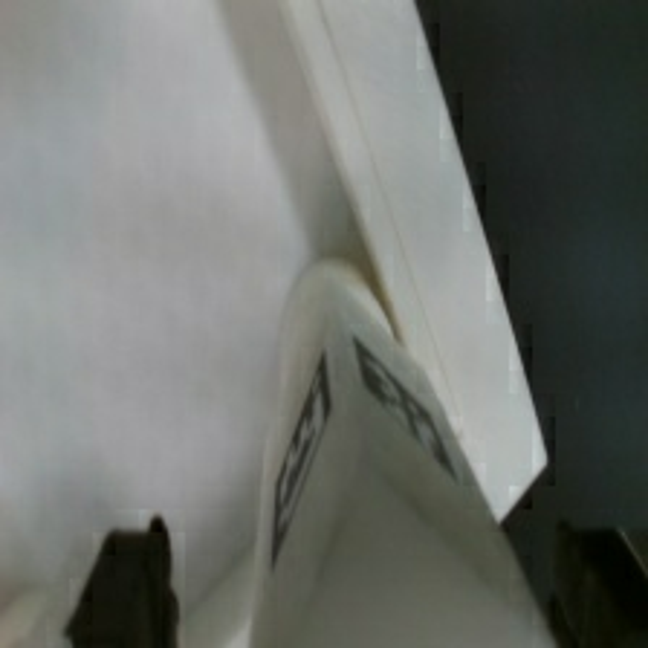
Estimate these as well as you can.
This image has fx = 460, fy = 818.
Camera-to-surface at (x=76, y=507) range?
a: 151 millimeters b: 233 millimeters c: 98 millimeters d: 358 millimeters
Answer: a: 151 millimeters
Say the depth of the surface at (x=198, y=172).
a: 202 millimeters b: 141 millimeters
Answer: b: 141 millimeters
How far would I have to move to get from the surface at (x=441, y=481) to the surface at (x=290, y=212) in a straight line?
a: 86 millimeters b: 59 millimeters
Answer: a: 86 millimeters
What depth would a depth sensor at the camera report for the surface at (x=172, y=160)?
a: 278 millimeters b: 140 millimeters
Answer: b: 140 millimeters
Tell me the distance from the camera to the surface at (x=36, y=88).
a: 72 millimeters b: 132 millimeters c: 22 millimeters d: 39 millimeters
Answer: b: 132 millimeters
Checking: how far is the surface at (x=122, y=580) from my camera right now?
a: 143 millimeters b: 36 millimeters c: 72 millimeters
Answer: c: 72 millimeters
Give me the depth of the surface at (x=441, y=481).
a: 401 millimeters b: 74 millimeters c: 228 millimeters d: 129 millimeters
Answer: b: 74 millimeters
